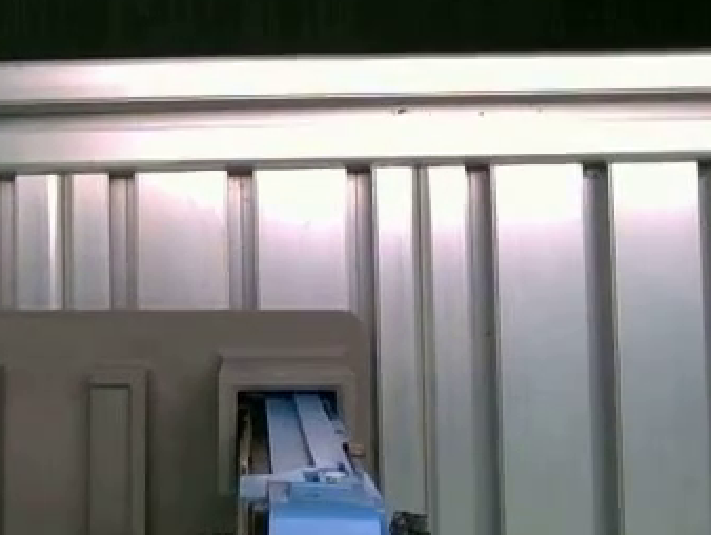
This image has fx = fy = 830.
What's the camera's distance to point (541, 68), in inches?
Approx. 11.3 inches

What's the camera's distance to point (680, 146), in inches?
Approx. 11.5 inches

What's the camera's distance to point (280, 281), in inches?
Approx. 10.9 inches

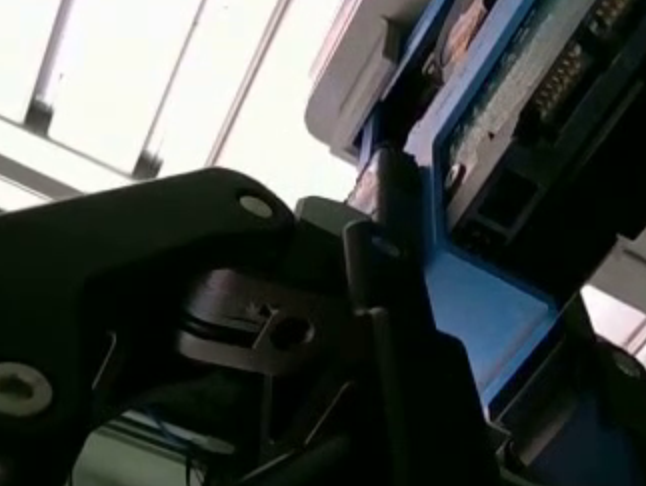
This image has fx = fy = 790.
What's the camera's distance to point (381, 43), in inches?
Approx. 9.6 inches

What's the camera's distance to point (175, 239), in inches?
Approx. 3.9 inches

What's the camera's distance to point (187, 229), in inches?
Approx. 4.0 inches

